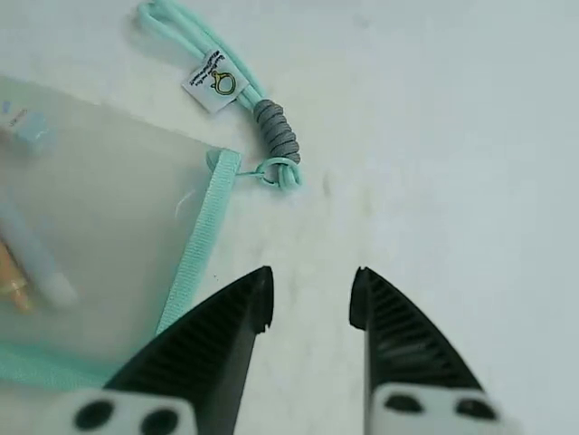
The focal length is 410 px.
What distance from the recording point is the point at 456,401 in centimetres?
7.6

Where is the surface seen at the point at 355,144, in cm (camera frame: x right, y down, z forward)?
(3.4, -4.3, 23.9)

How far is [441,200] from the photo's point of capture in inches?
9.53

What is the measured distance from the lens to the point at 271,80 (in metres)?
0.238

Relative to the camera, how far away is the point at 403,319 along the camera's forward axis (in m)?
0.107

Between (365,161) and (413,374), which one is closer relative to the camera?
(413,374)

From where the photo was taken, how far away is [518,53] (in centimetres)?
28.4

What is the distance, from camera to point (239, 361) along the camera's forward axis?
0.106 m

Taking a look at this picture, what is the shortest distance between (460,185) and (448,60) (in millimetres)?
86

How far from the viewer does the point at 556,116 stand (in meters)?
0.278

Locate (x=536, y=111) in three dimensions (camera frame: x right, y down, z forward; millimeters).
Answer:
(160, -72, 275)

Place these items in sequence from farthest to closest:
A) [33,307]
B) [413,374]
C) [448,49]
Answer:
[448,49]
[33,307]
[413,374]

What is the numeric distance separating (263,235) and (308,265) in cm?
2.9

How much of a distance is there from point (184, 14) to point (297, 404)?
0.219m

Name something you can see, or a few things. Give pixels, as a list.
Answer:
- cord (251,80)

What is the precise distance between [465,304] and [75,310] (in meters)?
0.201

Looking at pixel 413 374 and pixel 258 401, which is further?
pixel 258 401

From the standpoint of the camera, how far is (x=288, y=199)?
22.2cm
